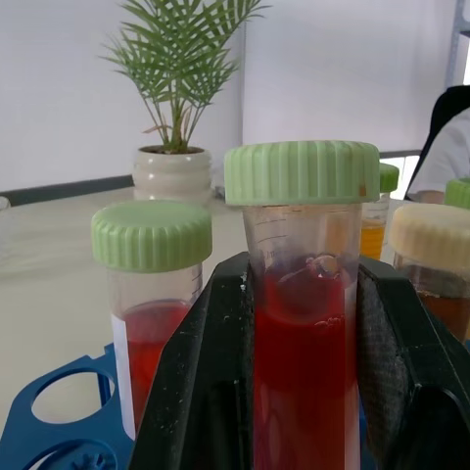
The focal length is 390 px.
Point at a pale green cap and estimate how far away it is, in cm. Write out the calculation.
Location: (139, 235)
Opposite edges: (92, 236), (211, 236)
Size in the image = 211 - 92 = 119 px
Actual size: about 3.3 cm
Distance = focal length * actual size / size in the image = 390 * 3.3 / 119 = 10.8 cm
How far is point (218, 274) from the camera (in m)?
0.079
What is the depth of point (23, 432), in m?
0.128
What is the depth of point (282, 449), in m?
0.085
